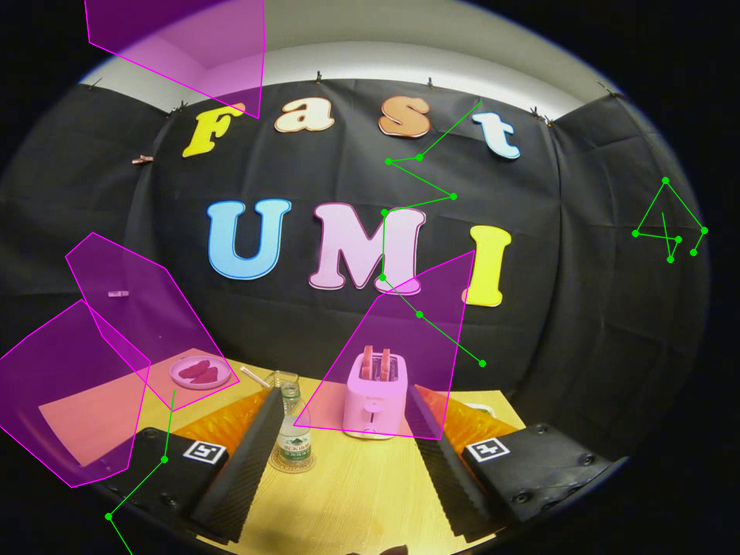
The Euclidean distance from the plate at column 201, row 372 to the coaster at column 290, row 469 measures 49.9 cm.
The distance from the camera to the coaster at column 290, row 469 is 29.9 cm.
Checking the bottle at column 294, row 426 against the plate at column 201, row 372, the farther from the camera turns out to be the plate.
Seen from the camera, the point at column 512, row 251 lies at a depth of 75.8 cm.
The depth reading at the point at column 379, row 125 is 74.4 cm.
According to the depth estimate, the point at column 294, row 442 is 29.8 cm from the camera.
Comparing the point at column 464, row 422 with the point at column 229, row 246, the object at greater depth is the point at column 229, row 246.
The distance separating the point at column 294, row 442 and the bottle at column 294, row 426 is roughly 3.9 cm.
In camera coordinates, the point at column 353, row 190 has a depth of 75.8 cm.
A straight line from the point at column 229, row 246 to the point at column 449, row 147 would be 86.9 cm long.
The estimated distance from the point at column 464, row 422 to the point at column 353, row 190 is 78.0 cm.
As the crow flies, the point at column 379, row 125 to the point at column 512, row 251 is 67.6 cm.
